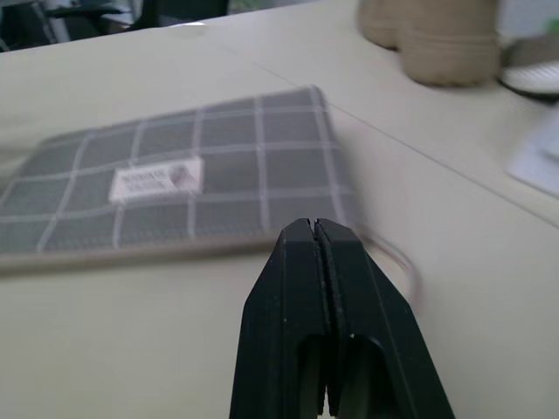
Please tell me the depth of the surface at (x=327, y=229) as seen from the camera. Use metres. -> 0.082 m.
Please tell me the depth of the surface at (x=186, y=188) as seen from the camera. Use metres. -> 0.201 m.
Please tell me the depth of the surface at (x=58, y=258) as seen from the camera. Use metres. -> 0.177 m.
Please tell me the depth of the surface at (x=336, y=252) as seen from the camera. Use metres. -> 0.072 m.
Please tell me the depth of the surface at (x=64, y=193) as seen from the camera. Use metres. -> 0.211 m.
